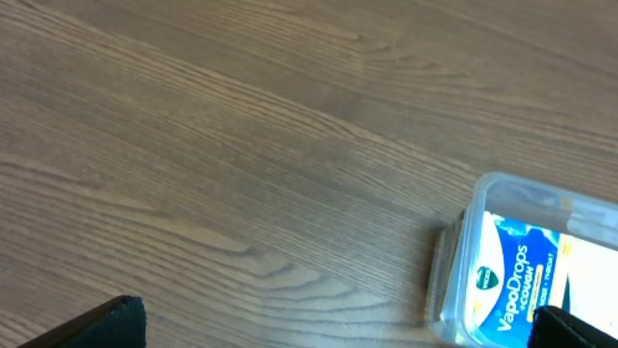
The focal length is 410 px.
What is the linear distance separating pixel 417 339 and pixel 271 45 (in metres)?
0.345

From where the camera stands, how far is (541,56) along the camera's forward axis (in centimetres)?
49.4

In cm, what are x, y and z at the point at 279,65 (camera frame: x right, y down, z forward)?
(-3.2, -12.2, 45.6)

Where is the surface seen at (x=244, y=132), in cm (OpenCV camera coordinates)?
(-6.5, -4.2, 41.7)

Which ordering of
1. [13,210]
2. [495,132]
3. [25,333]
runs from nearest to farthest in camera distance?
[25,333]
[13,210]
[495,132]

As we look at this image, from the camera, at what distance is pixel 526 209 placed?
0.341 metres

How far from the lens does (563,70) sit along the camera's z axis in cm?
48.8

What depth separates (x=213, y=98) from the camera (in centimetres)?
43.2

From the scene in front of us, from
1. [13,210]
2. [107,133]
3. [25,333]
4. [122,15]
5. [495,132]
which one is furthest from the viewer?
[122,15]

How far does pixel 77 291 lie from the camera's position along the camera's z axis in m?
0.344

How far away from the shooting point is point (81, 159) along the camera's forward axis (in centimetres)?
39.2

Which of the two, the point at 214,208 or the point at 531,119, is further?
the point at 531,119

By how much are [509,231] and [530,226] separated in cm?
2.0

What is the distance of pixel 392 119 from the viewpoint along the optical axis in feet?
1.434

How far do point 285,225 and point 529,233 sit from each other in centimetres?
21.6

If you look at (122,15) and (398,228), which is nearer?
(398,228)

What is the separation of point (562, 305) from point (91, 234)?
408 millimetres

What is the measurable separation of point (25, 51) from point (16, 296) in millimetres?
255

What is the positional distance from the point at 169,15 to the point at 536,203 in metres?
0.434

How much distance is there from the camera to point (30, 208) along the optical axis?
37.0 cm

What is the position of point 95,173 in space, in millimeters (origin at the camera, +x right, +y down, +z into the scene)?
(-198, 0, 388)

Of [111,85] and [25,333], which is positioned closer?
[25,333]

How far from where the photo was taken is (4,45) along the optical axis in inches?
17.36
